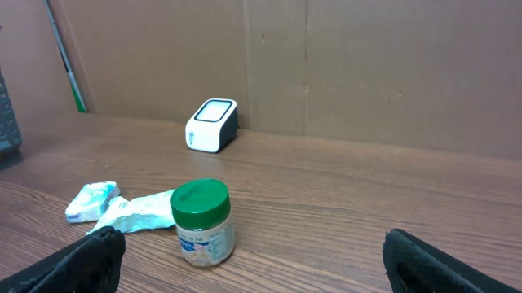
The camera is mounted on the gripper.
Quick sanity check: is the green-lidded jar @ x=200, y=199 closer than 20 inches to the end effector tips? Return a boolean. -> True
